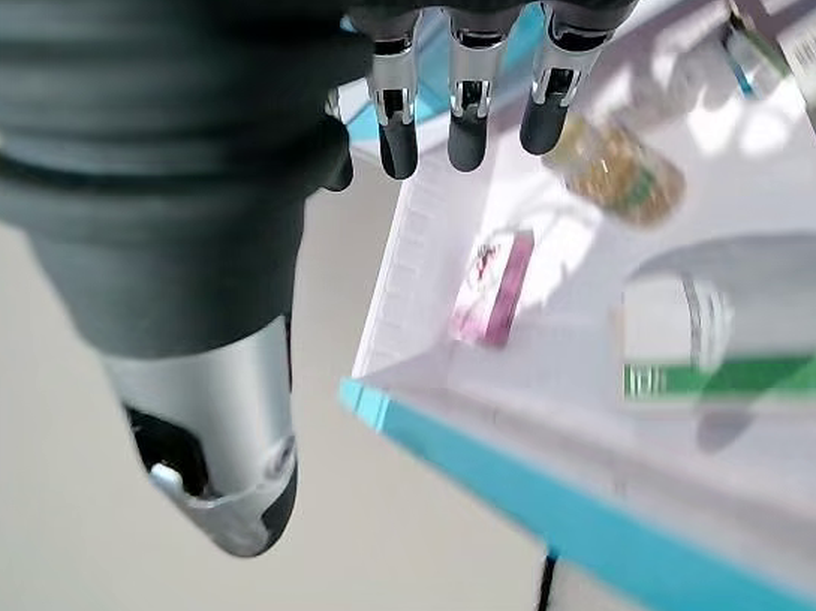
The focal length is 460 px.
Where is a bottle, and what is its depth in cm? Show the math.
Position in the image: (605, 166)
Endpoints: (596, 205), (635, 139)
Span in pixels = sqrt((635 - 596)**2 + (205 - 139)**2) = 77 px
Real span ~ 5.0 cm
Distance from the camera = focal length * real span / span in pixels = 460 * 5.0 / 77 = 29.9 cm
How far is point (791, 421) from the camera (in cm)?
22.1
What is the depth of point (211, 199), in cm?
5.0
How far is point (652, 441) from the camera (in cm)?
27.9
